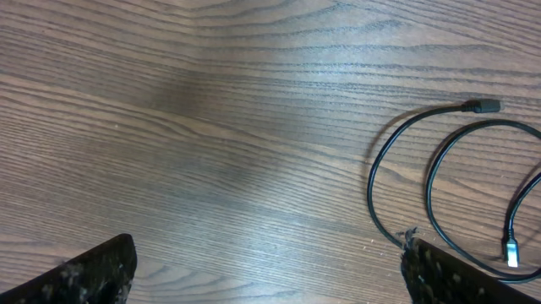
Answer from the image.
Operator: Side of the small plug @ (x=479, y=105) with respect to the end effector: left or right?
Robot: right
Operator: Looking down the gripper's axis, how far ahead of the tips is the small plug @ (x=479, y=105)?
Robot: around 16.9 cm
